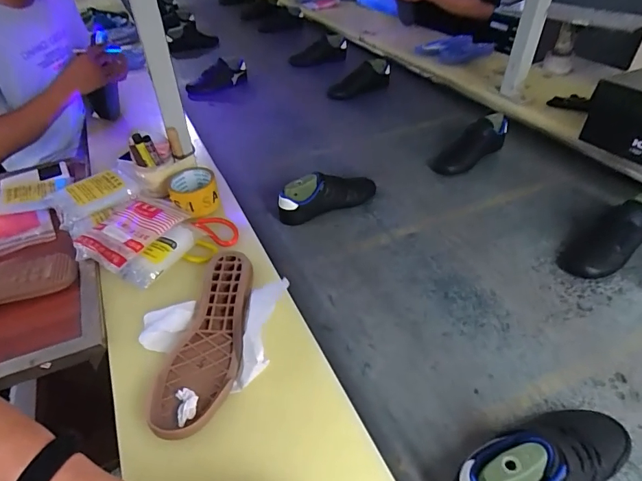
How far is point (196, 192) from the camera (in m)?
0.784
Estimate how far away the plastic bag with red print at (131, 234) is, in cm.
73.8
